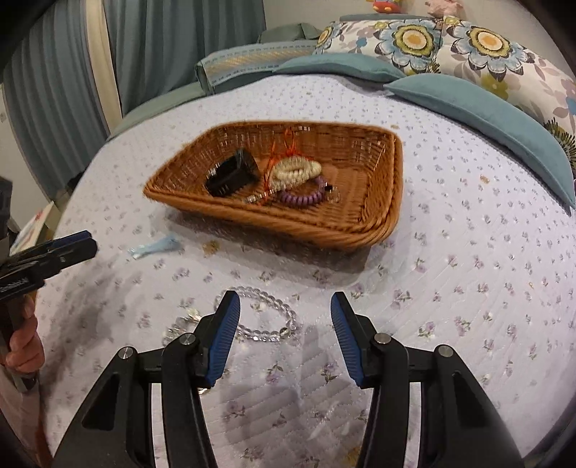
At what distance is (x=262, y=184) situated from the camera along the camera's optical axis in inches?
10.20

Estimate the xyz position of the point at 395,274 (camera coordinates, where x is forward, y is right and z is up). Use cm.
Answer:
(17.7, 9.7, -3.1)

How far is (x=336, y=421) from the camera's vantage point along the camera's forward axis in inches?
4.18

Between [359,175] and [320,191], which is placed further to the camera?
[359,175]

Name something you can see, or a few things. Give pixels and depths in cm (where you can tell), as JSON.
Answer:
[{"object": "purple bead bracelet", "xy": [298, 199]}, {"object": "clear bead bracelet", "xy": [266, 316]}, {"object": "black band", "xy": [234, 176]}, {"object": "brown wicker tray", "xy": [382, 215], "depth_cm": 14.3}, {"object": "pale blue hair clip", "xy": [154, 246], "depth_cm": 23.9}, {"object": "lilac flowered bedspread", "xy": [485, 288]}]

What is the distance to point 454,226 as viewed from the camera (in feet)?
0.66

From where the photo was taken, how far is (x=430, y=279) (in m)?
0.17

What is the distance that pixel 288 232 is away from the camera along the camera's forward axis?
15.6 cm

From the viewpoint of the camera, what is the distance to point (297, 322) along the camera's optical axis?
0.16m

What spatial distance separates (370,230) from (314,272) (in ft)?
0.23

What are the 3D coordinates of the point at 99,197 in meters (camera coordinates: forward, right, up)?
(0.348, -0.406, 0.093)

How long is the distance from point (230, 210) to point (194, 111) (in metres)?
0.73

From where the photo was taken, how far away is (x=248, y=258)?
214 mm

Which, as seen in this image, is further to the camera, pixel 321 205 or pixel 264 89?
pixel 264 89

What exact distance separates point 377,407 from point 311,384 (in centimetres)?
9.9

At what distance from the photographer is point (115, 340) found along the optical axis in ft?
0.51

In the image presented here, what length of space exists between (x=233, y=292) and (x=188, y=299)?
101mm

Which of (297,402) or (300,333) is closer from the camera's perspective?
(297,402)
